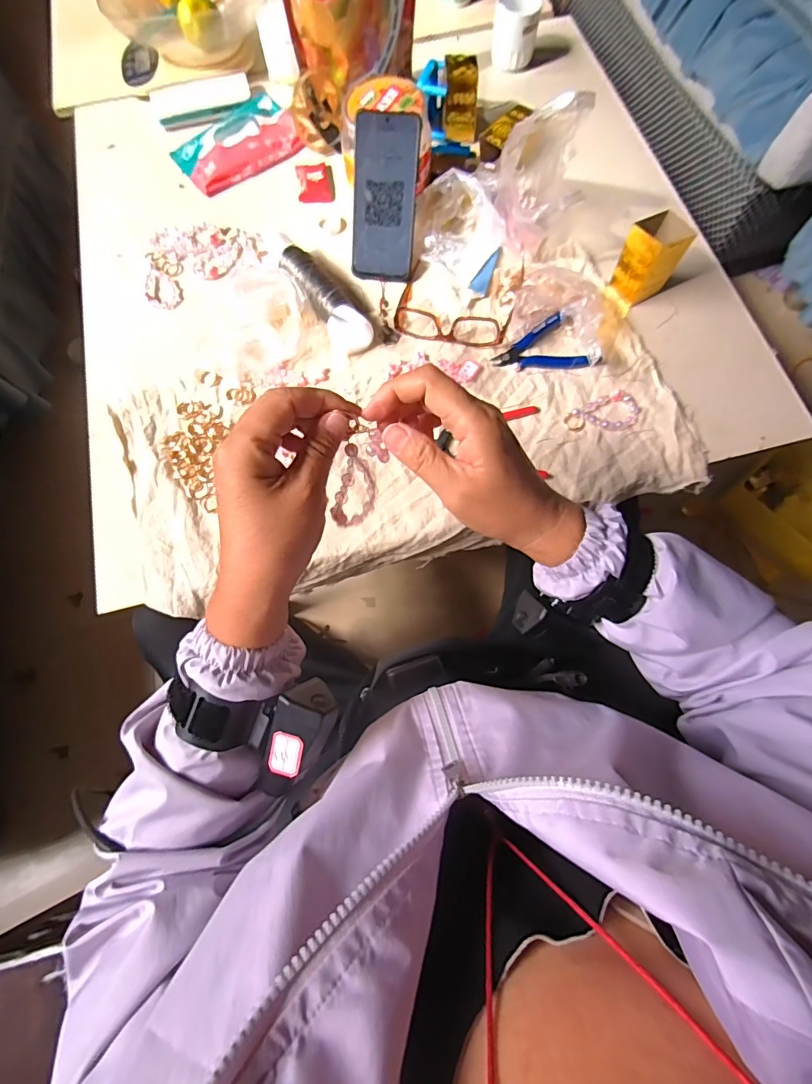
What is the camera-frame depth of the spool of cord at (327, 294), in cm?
55.4
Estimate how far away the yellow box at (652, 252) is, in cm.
54.1
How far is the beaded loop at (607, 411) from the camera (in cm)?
51.7
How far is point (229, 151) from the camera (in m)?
0.65
